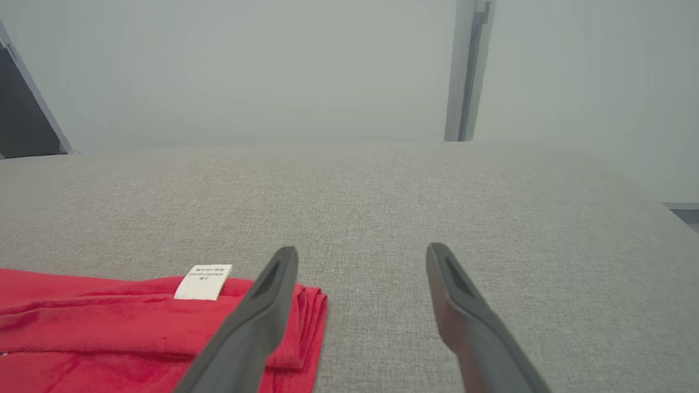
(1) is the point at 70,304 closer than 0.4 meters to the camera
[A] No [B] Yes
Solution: [B] Yes
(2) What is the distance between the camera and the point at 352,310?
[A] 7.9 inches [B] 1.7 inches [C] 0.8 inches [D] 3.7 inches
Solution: [A] 7.9 inches
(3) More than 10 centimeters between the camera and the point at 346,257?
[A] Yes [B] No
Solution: [A] Yes
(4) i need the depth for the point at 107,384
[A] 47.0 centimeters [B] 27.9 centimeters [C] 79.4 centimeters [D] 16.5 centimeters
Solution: [D] 16.5 centimeters
